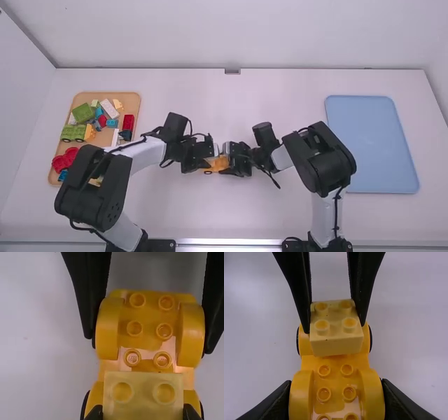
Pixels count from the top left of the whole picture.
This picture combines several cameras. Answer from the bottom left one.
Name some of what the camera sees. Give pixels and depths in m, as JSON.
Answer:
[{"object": "pale yellow four-stud brick", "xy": [144, 393], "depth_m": 0.087}]

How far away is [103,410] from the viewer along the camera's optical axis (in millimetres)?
87

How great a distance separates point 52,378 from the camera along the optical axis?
0.460 ft

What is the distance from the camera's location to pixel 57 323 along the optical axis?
0.15 m

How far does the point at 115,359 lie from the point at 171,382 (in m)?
0.03

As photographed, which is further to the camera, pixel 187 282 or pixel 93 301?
pixel 187 282

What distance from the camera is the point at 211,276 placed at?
92mm

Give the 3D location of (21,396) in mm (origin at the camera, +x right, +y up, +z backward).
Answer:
(-56, -38, -141)

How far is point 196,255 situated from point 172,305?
0.06 metres

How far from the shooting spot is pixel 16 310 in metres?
0.15

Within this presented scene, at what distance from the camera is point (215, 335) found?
4.11 inches

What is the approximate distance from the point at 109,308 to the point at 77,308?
0.04m

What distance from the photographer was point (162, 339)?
0.350 feet

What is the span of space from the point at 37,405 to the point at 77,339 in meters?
0.05

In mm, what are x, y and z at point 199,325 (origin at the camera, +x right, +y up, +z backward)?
(41, 5, -99)

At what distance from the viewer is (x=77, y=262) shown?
9.6 centimetres

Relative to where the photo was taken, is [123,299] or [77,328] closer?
[123,299]

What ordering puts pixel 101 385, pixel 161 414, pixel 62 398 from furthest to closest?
pixel 62 398 → pixel 101 385 → pixel 161 414
